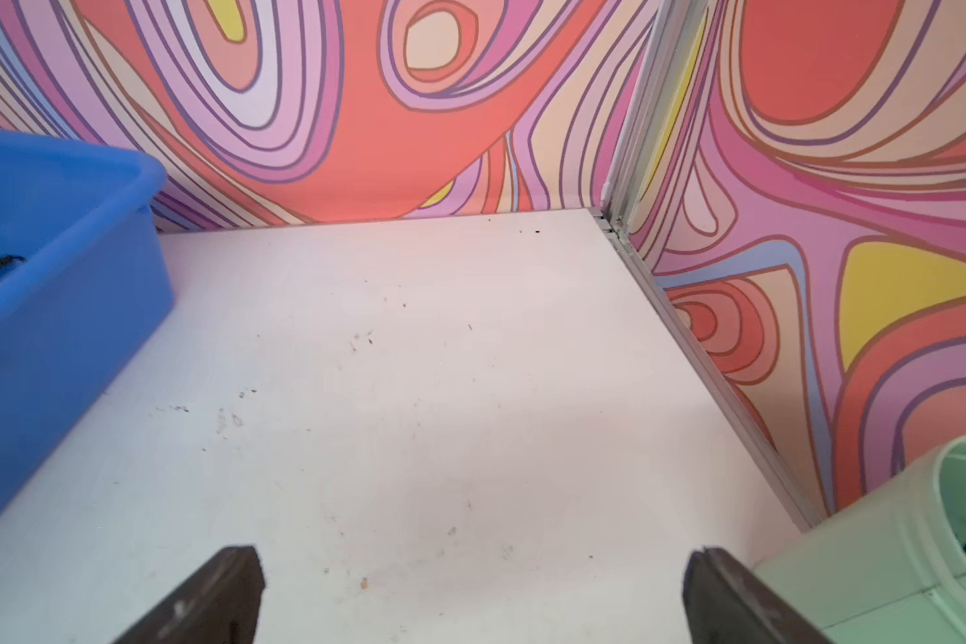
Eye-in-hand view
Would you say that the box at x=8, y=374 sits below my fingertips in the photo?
No

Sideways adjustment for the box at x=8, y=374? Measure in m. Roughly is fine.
Left by 0.29m

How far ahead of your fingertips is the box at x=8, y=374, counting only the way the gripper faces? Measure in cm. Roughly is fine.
16cm

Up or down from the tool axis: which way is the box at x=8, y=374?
Down

